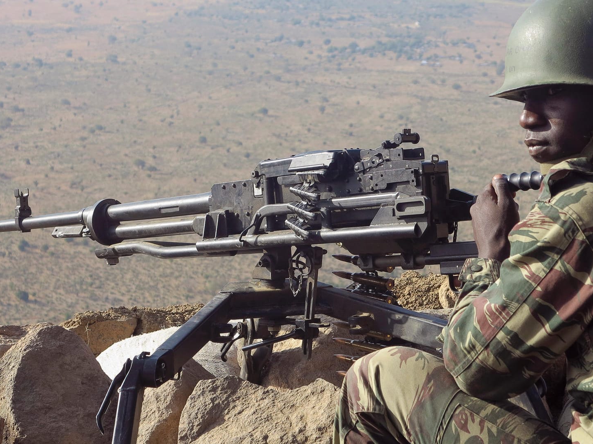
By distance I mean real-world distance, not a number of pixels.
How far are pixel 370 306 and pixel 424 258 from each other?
1.86ft

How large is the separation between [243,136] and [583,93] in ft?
213

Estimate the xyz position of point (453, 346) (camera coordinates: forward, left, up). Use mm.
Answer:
(2377, -505, -400)

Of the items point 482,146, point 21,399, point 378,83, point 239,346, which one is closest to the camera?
point 21,399

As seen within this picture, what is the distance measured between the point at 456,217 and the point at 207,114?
238 ft

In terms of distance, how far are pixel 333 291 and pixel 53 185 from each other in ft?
182

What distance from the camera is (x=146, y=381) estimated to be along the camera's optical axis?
3627mm

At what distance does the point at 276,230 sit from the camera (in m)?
4.52

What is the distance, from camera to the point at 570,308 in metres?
2.10

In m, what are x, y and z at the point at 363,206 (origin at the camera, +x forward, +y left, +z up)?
(3.94, -0.36, 0.08)

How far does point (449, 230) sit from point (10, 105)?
268ft

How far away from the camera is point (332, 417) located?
150 inches

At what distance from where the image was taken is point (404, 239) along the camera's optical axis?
3896 millimetres

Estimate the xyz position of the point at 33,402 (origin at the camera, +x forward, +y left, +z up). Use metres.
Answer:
(4.45, 1.57, -1.08)

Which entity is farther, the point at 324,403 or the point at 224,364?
the point at 224,364

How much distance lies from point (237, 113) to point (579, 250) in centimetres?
7342

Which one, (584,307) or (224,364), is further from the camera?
(224,364)

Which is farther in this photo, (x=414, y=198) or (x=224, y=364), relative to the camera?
(x=224, y=364)

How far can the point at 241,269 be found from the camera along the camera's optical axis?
1752 inches

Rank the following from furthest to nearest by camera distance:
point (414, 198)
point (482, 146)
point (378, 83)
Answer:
point (378, 83)
point (482, 146)
point (414, 198)

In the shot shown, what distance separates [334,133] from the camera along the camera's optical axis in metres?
61.3

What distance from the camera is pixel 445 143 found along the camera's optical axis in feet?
177

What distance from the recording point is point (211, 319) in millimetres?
4348
